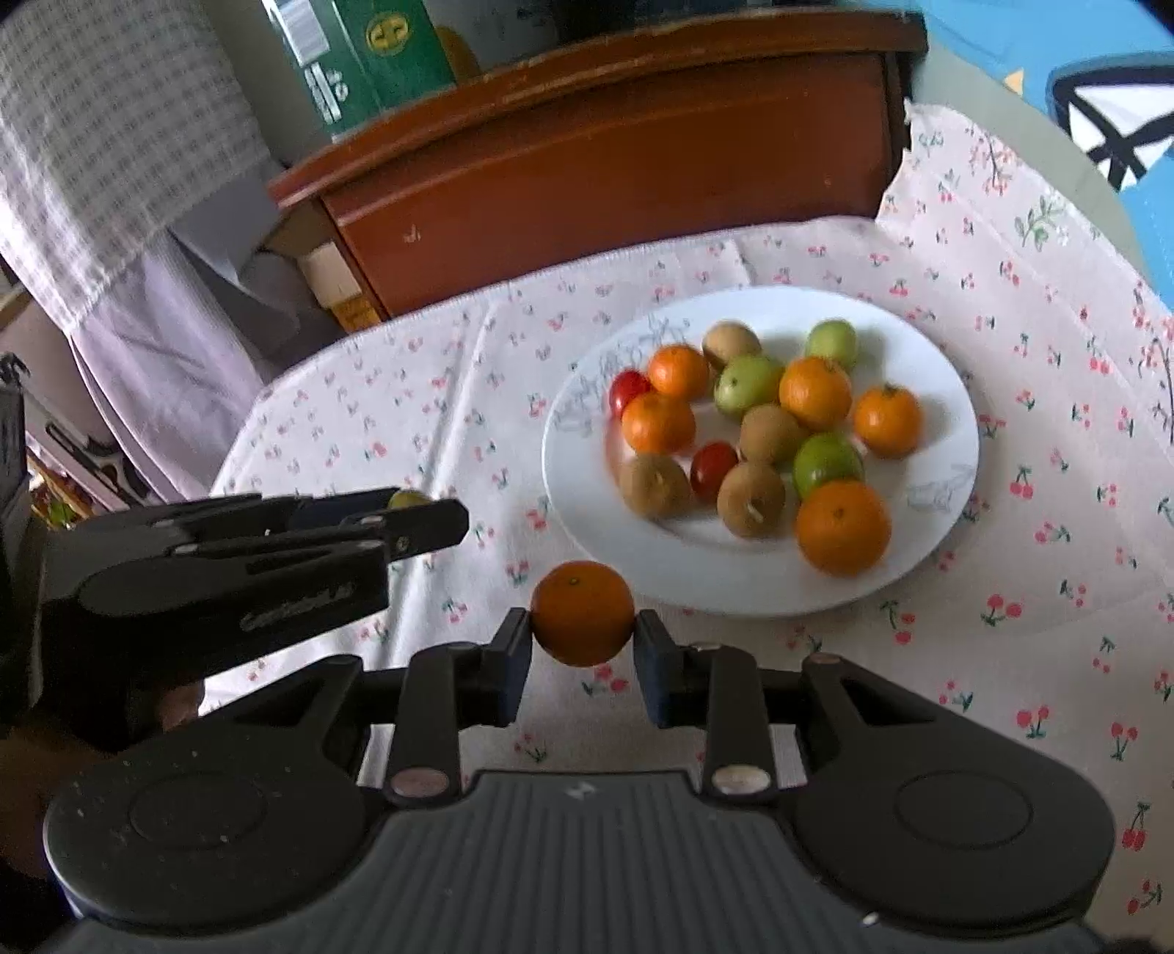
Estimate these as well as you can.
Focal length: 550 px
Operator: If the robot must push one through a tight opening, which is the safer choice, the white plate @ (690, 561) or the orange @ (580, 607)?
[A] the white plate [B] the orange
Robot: B
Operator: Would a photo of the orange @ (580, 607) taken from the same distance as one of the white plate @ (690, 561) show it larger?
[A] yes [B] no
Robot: B
